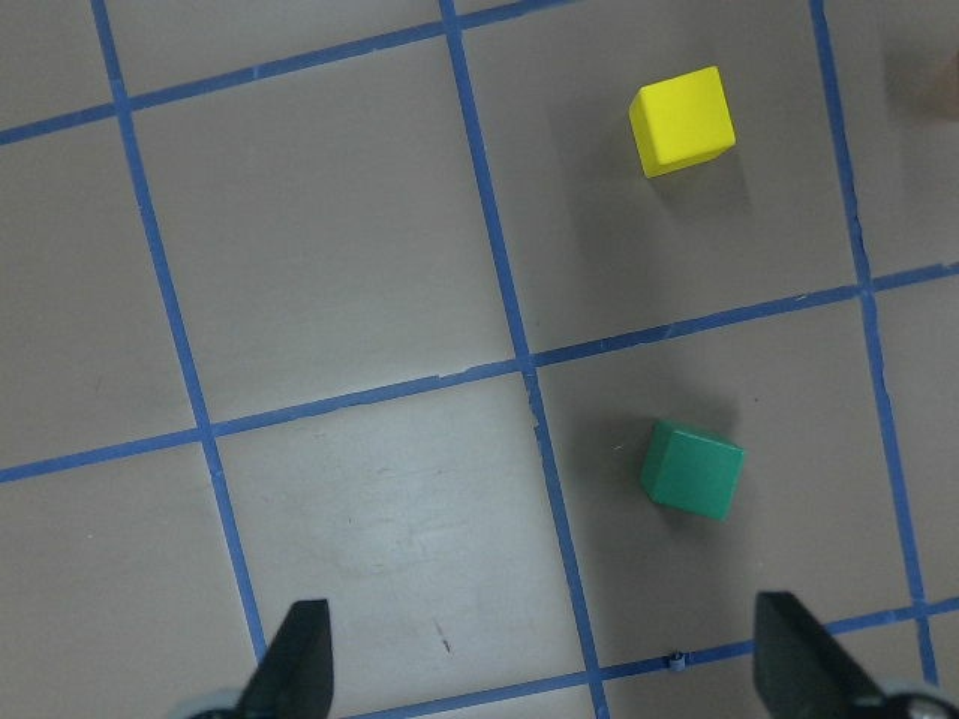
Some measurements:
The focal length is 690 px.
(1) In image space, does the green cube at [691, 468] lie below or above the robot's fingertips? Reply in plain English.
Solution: In the image, the green cube at [691, 468] is above the robot's fingertips.
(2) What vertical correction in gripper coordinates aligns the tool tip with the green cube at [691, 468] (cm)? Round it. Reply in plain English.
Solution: In the tool frame, the vertical correction needed to align with the green cube at [691, 468] is 4cm down.
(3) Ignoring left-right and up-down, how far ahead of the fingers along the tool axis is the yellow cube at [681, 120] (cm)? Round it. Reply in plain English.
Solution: In the pointing direction, the distance still to close between the jaws and the yellow cube at [681, 120] is 29cm.
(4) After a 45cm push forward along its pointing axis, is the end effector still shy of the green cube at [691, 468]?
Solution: No.
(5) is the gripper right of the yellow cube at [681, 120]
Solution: No.
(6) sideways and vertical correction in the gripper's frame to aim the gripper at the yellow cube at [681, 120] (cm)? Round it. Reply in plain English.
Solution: To line the gripper up with the yellow cube at [681, 120] in its own frame, it should move 11cm to the right and 18cm up.
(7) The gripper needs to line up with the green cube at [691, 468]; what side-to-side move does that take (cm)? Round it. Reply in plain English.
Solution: The sideways correction needed to align the end effector with the green cube at [691, 468] is 12cm to the right.
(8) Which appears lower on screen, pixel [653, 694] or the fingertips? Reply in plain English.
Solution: Pixel [653, 694] is lower in the picture.
